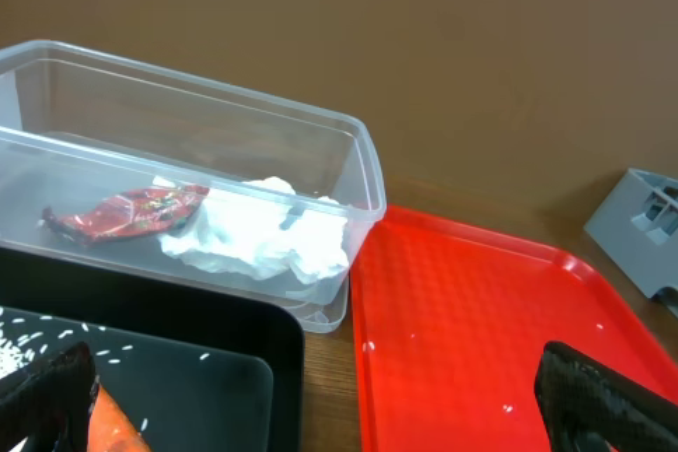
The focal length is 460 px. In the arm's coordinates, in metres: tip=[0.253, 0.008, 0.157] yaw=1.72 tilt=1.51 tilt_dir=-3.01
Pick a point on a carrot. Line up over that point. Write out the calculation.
Carrot: pixel (115, 434)
Spot straight below the gripper: below the image
Gap right in the image: about -0.059 m
Gap up in the image: about 0.065 m
Image right, in the arm's axes = (cos(yaw), sin(yaw)) = (cos(1.72), sin(1.72)) = (-0.149, 0.989)
Image up, in the arm's axes = (-sin(yaw), cos(yaw)) = (-0.989, -0.149)
Move = gap right * image right + gap up * image up = -0.059 * (-0.149, 0.989) + 0.065 * (-0.989, -0.149) = (-0.055, -0.068) m
Target = tip + move = (0.253, 0.008) + (-0.055, -0.068) = (0.198, -0.060) m
Length of the move = sqrt((-0.055)^2 + (-0.068)^2) = 0.087 m
Already lined up (within 0.02 m)? 0.087 >= 0.02, so no
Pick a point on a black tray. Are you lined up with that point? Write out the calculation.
Black tray: pixel (202, 406)
Spot straight below the gripper: below the image
Gap right in the image: about -0.023 m
Gap up in the image: about 0.105 m
Image right, in the arm's axes = (cos(yaw), sin(yaw)) = (cos(1.72), sin(1.72)) = (-0.149, 0.989)
Image up, in the arm's axes = (-sin(yaw), cos(yaw)) = (-0.989, -0.149)
Move = gap right * image right + gap up * image up = -0.023 * (-0.149, 0.989) + 0.105 * (-0.989, -0.149) = (-0.100, -0.038) m
Target = tip + move = (0.253, 0.008) + (-0.100, -0.038) = (0.153, -0.030) m
Length of the move = sqrt((-0.100)^2 + (-0.038)^2) = 0.107 m
Lined up (within 0.02 m)? 0.107 >= 0.02, so no
